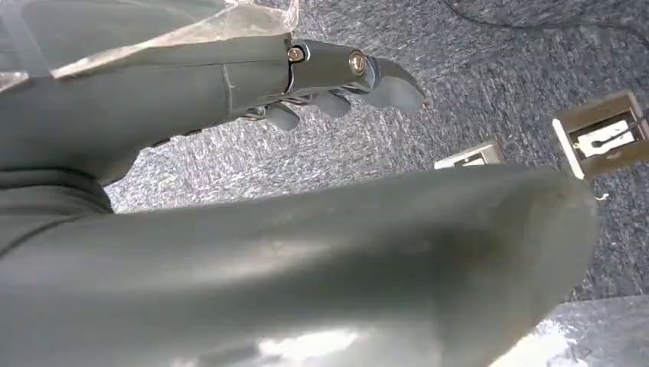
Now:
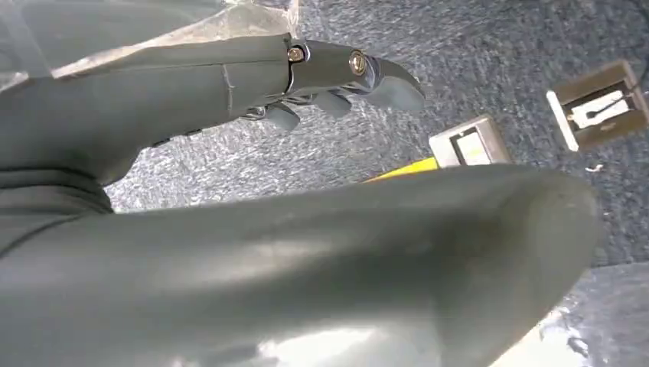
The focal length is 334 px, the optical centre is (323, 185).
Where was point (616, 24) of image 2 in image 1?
[620, 56]
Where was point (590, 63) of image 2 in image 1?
[595, 92]
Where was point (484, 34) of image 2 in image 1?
[490, 61]
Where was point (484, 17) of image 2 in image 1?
[490, 45]
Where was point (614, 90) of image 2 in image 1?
[619, 120]
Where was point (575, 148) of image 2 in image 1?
[581, 176]
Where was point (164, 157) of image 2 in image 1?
[168, 175]
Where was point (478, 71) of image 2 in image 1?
[484, 98]
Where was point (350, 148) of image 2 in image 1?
[354, 171]
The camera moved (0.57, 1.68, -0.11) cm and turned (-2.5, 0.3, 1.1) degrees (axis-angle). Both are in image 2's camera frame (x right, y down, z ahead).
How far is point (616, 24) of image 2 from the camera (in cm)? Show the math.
Same point in image 1: (620, 56)
Lens distortion: small
Corrected for the turn = (620, 56) rotated by (2.5, -0.3, -1.1) degrees = (620, 34)
Disparity in y = 34 - 24 = 10 px
Pixels from centre = 34 - 185 = -151 px
Depth = (focal length × move down - pixels from centre × move ahead) / disparity = (334 × 1.68 - (-151) × (-0.11)) / 10 = (561.12 - 16.61) / 10 = 544.51 / 10 = 54.5 cm
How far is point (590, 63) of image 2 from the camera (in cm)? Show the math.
Same point in image 1: (595, 92)
Lens distortion: small
Corrected for the turn = (595, 92) rotated by (2.5, -0.3, -1.1) degrees = (594, 71)
Disparity in y = 71 - 63 = 8 px, too small to triangulate
Estimated depth ≈ 55.8 cm
